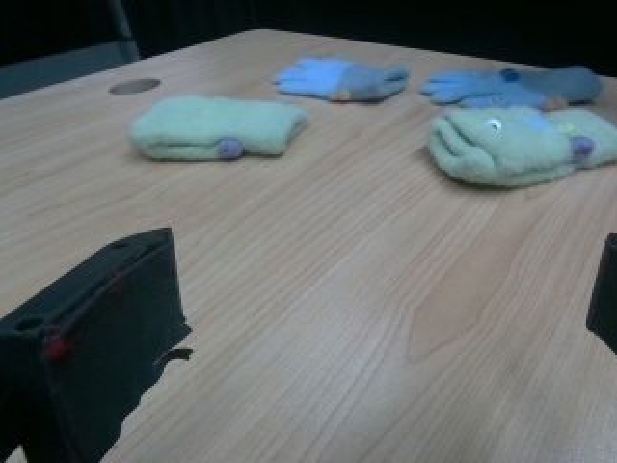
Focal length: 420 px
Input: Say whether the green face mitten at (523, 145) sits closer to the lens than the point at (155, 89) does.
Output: yep
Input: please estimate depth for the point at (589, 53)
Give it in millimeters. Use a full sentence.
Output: The point at (589, 53) sits 405 mm from the camera.
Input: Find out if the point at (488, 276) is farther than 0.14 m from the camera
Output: yep
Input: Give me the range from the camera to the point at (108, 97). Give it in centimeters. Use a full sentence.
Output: Relative to the camera, the point at (108, 97) sits at a depth of 41.7 cm.
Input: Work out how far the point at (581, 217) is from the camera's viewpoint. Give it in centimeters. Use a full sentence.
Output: From the viewpoint of this photo, the point at (581, 217) is 20.4 cm away.
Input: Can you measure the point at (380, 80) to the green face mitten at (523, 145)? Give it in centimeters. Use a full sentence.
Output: The distance separating the point at (380, 80) and the green face mitten at (523, 145) is roughly 15.3 cm.
